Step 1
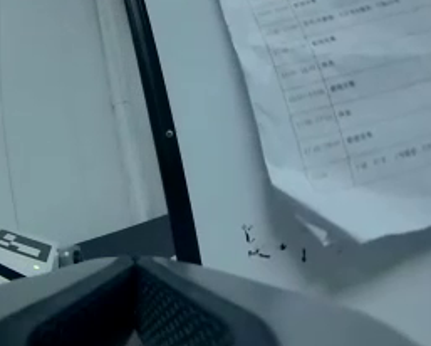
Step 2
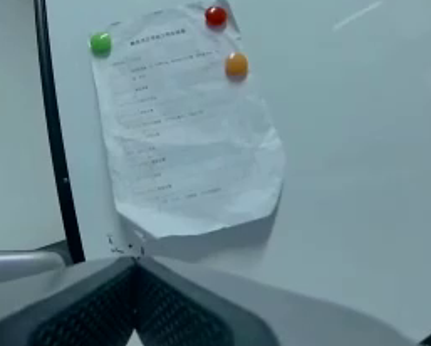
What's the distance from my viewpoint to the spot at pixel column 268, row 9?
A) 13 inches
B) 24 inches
A
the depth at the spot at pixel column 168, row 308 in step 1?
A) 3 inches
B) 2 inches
A
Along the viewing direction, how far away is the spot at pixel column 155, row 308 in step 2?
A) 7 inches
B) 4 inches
B
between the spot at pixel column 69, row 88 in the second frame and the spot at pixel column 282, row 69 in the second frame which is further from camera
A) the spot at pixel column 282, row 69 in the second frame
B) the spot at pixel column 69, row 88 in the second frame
A
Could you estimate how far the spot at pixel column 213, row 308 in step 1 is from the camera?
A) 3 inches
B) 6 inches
A
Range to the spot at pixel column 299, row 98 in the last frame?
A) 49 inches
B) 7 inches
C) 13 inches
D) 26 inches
C
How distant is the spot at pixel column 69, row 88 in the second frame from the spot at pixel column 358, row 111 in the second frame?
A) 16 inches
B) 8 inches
A
